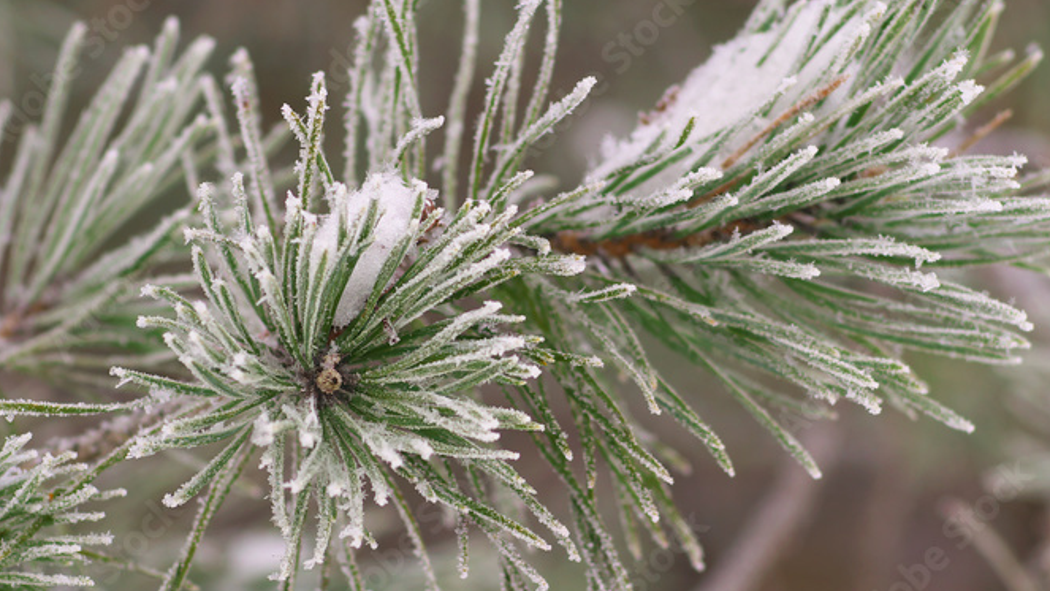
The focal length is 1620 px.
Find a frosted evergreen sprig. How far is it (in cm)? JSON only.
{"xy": [357, 377], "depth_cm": 25.1}
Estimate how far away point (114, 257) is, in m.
0.30
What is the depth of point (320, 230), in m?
0.24
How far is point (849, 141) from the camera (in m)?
0.26
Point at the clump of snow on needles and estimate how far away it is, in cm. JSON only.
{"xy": [743, 81], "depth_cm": 27.1}
